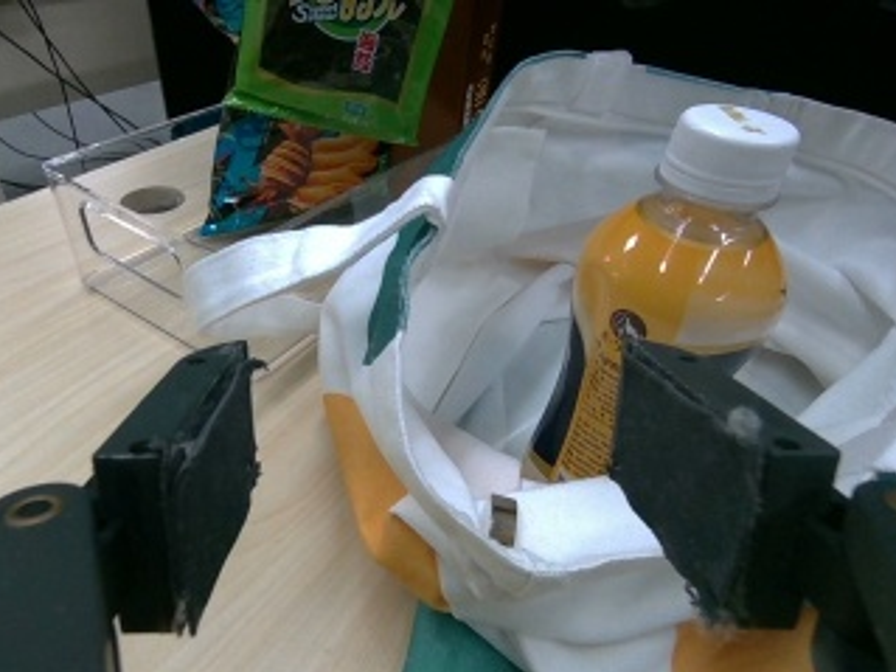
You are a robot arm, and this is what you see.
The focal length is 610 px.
Which way should I push the green packet near (x=335, y=54) to get it closer to the bottle near (x=678, y=279): right or left, from the camera's view? right
If your eyes travel up the frame, which of the bottle near (x=678, y=279) or the green packet near (x=335, y=54) is the final one they meet? the green packet
If this scene were split into depth-ordered layers for compositing, would the layer for the green packet near (x=335, y=54) sit below the layer for the bottle near (x=678, y=279)? yes
Moving straight at a fixed speed, which of the white cap near (x=731, y=144) or the green packet near (x=335, y=54) would take the camera more seconds to touch? the green packet
In a coordinate system for this image where y increases upward, would the bottle near (x=678, y=279) get a lower y value than the green packet near (x=335, y=54)? yes
To correct an aim that landed on the green packet near (x=335, y=54) when the white cap near (x=731, y=144) was the target, which way in the image should it move, right or left? right
